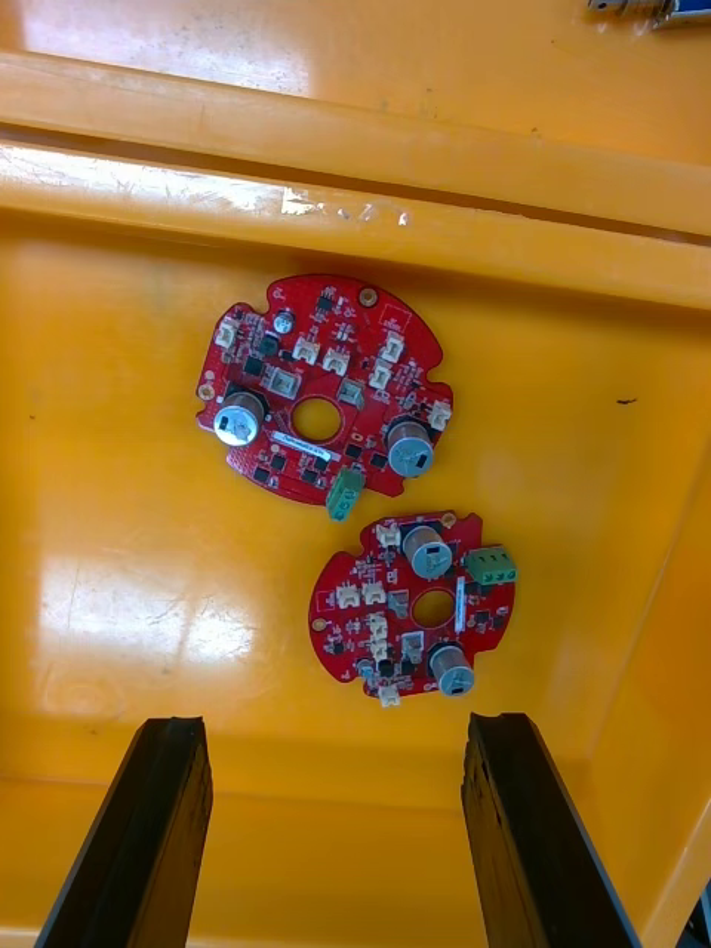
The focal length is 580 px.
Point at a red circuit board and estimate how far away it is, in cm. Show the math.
Pixel: (348, 328)
Edges: (212, 340), (437, 439)
Apparent size = sqrt((437 - 212)^2 + (439 - 340)^2) = 246 px
Real size ≈ 9.1 cm
Distance from the camera = focal length * real size / apparent size = 580 * 9.1 / 246 = 21.5 cm
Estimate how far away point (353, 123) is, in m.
0.148
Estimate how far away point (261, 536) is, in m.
0.245
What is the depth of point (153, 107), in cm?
14.5
